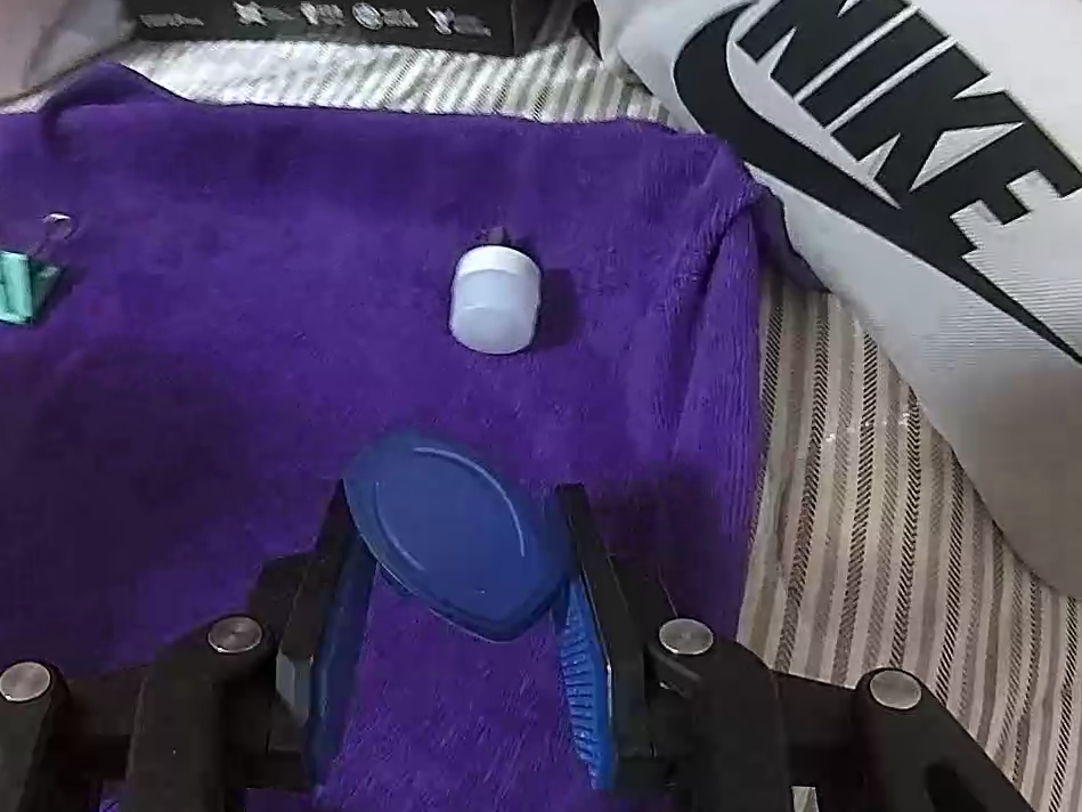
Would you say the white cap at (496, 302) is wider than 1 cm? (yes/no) Yes
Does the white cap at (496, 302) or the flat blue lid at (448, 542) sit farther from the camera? My answer is the white cap.
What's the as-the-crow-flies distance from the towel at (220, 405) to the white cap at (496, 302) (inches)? Around 3.4 in.
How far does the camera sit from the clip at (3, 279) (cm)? It's 22.1 cm away.
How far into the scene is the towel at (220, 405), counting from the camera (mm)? 197 mm.
